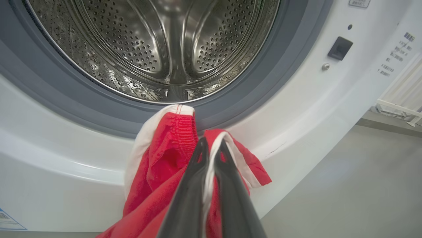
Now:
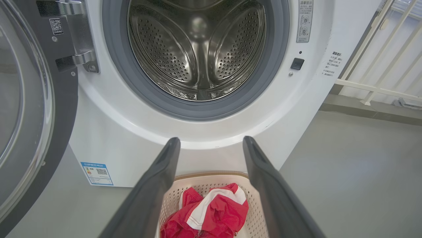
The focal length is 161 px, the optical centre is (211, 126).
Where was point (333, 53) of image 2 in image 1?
[405, 34]
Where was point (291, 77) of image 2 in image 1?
[325, 72]
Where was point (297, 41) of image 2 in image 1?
[350, 3]
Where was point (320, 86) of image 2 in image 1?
[371, 92]
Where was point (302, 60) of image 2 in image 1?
[348, 44]
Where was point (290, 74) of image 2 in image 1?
[324, 67]
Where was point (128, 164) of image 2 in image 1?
[40, 206]
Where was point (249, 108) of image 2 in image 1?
[248, 121]
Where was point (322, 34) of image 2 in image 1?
out of view
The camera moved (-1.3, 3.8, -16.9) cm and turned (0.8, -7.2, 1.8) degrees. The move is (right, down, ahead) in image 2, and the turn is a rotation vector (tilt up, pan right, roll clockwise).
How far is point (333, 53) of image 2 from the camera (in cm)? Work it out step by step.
Match in image 1: (405, 34)
Lens distortion: too large to triangulate
Depth by eye ≈ 29.4 cm
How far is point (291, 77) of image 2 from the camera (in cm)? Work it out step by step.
Match in image 1: (325, 72)
Lens distortion: small
With the camera's turn undone = (325, 72) rotated by (-0.8, 7.2, -1.8) degrees = (356, 65)
Parallax in x = 356 − 291 = 65 px
Pixels from centre = 356 − 211 = 145 px
Depth = (focal length × move right − pixels from centre × move ahead) / parallax = (161 × (-1.3) − 145 × (-16.9)) / 65 = (-209.3 − (-2450.5)) / 65 = 2241.2 / 65 = 34.5 cm
